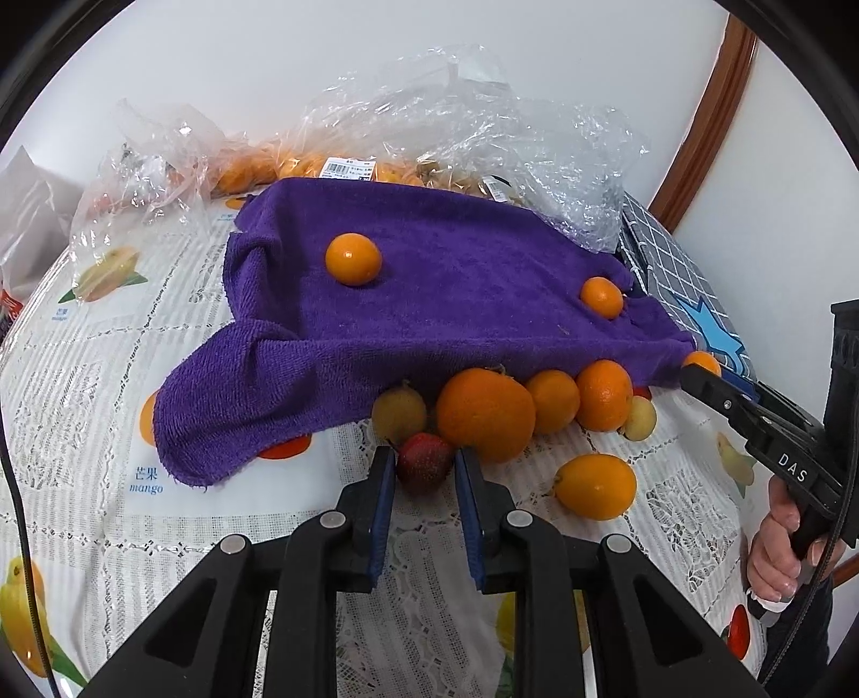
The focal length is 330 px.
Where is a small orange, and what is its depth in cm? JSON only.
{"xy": [353, 260], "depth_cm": 18.3}
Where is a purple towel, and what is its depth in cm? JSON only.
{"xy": [475, 284], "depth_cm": 23.7}
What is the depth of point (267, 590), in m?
0.063
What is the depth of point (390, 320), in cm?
18.7
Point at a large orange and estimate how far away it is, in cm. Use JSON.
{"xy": [484, 411], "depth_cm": 12.2}
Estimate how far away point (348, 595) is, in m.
0.094
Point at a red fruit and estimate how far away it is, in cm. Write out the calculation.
Location: (424, 461)
Edge pixels: (401, 447), (443, 480)
Size in the image = √((443 - 401)² + (480 - 447)²) = 53 px
True size ≈ 2.0 cm
Depth = focal length · true size / size in the image = 330 · 2.0 / 53 = 12.5 cm
